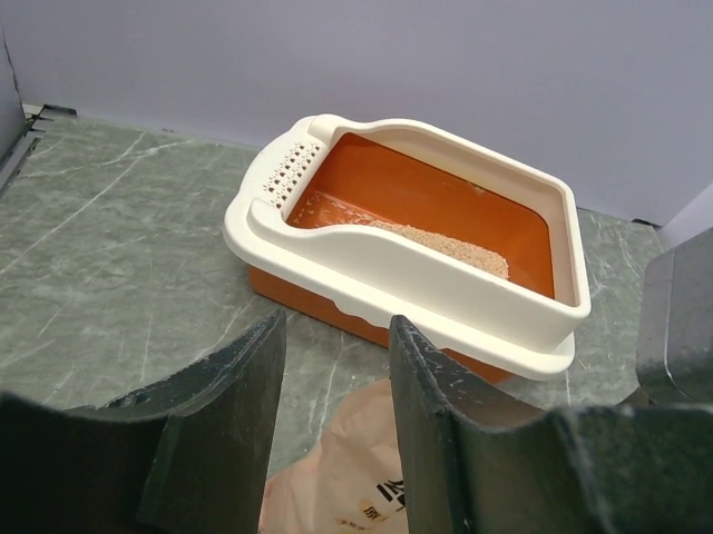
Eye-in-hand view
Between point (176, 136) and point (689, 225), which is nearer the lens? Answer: Point (176, 136).
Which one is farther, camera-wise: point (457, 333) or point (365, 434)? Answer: Point (457, 333).
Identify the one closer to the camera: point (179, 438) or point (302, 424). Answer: Point (179, 438).
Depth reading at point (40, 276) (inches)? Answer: 17.7 inches.
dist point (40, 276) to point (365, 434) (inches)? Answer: 15.6 inches.
